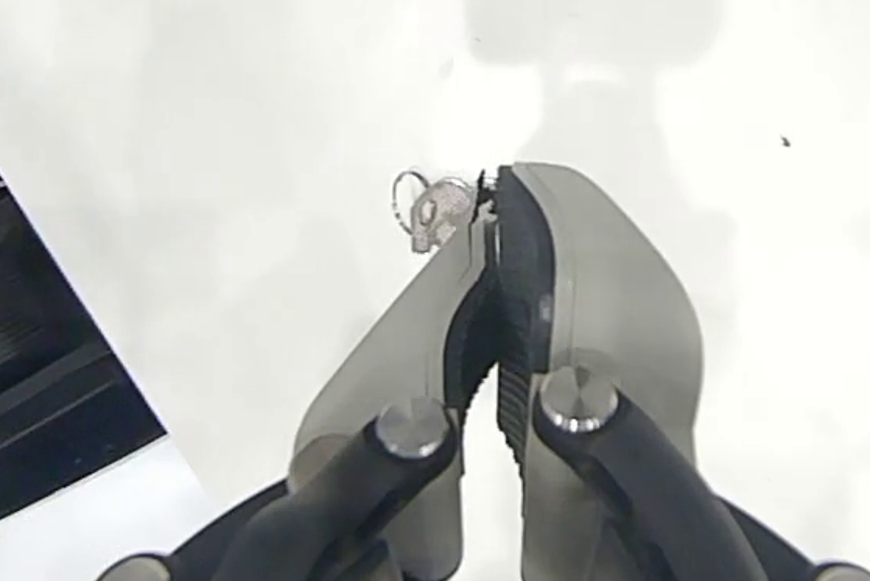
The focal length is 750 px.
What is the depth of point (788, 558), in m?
0.077
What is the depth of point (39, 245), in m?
0.623
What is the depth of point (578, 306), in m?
0.093
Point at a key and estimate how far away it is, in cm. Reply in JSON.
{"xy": [424, 211], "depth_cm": 23.5}
